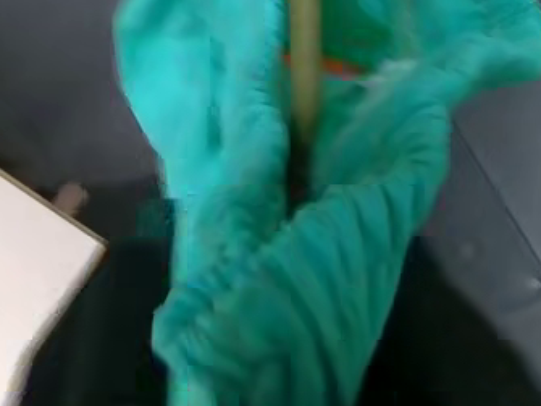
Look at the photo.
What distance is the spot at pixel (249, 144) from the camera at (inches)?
approx. 2.8 inches
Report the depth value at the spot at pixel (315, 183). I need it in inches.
approx. 2.8 inches
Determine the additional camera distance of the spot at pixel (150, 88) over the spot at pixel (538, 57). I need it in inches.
approx. 1.1 inches
